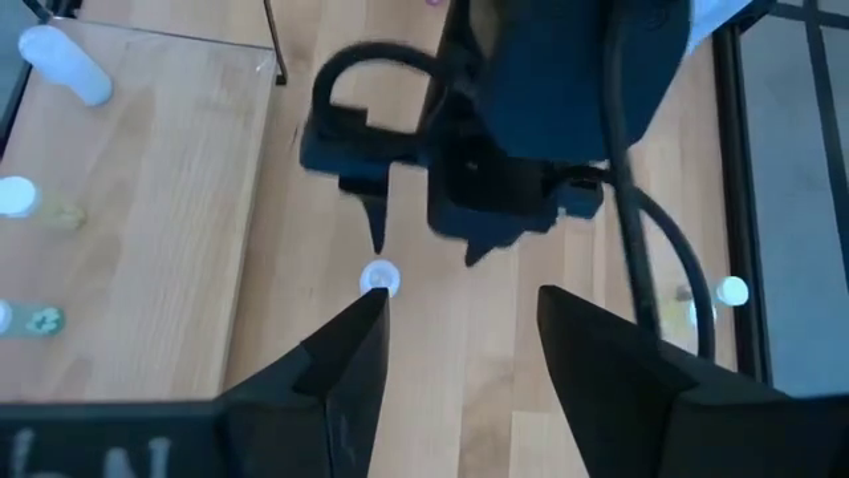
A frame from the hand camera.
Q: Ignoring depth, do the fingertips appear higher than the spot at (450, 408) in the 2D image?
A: Yes.
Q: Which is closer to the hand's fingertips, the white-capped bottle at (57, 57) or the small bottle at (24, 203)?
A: The small bottle.
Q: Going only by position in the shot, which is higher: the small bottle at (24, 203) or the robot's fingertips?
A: The small bottle at (24, 203).
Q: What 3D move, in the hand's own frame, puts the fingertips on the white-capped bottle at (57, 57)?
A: Left by 28.2 cm, then up by 7.0 cm, then forward by 24.7 cm.
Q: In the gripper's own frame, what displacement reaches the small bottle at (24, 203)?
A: Left by 27.7 cm, then down by 2.2 cm, then forward by 17.8 cm.
